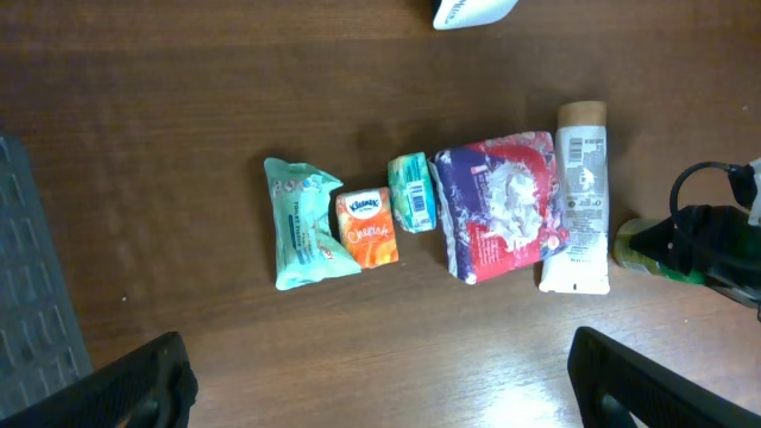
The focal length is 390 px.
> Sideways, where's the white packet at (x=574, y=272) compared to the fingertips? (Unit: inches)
right 8.6 in
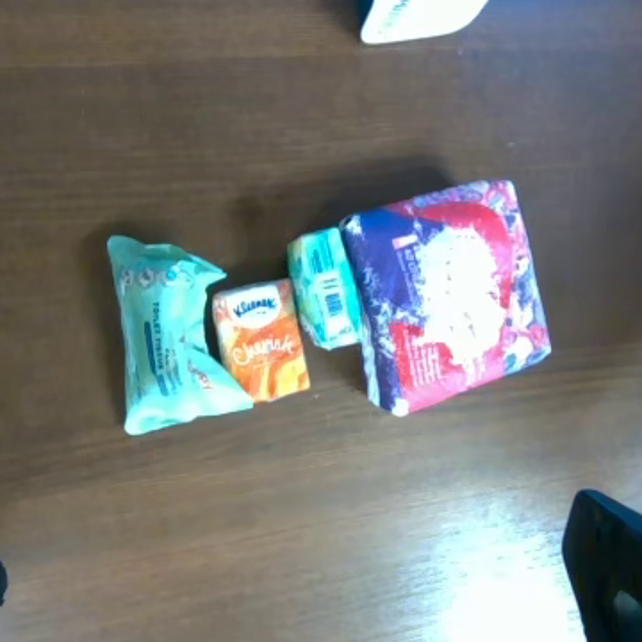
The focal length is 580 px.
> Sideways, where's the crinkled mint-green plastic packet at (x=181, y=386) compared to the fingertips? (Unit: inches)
left 2.5 in
